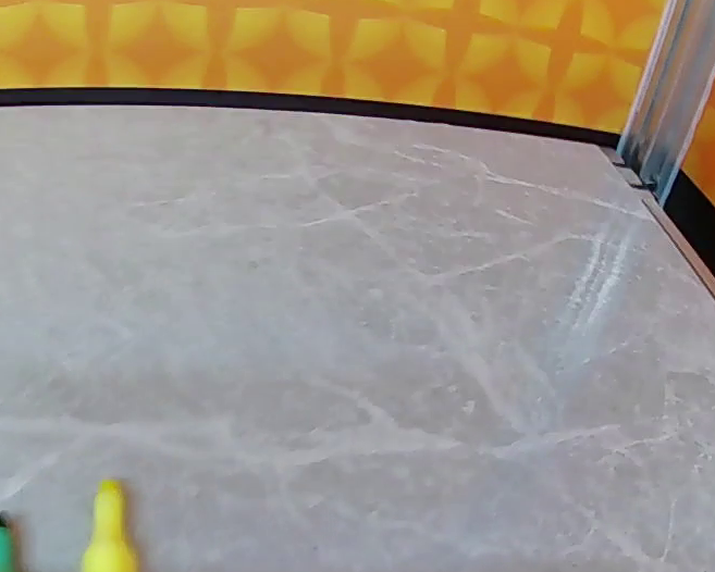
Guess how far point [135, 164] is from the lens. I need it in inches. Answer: 13.7 in.
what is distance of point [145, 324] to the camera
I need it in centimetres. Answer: Estimated at 25.8 cm.
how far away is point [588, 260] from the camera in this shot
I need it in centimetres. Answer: Approximately 35.2 cm.
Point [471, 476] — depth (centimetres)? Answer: That's 22.9 cm.
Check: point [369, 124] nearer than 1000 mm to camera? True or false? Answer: True.
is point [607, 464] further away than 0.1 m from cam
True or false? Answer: True.
